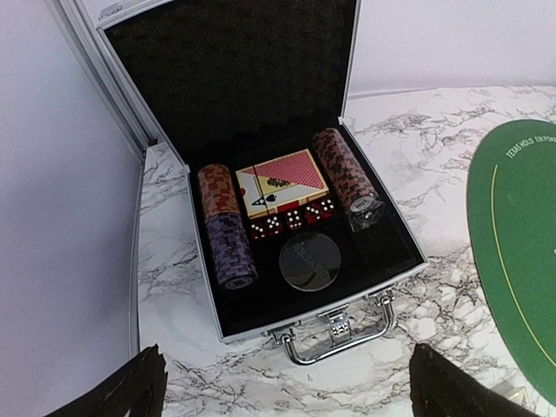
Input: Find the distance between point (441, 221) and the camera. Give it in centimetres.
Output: 30.5 cm
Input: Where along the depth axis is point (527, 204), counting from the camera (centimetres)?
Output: 29.6 cm
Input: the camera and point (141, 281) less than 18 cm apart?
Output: no
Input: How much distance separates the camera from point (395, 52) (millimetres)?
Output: 375 mm
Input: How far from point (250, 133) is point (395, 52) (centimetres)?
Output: 26.0 cm
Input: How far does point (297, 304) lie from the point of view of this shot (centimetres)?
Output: 24.5 cm
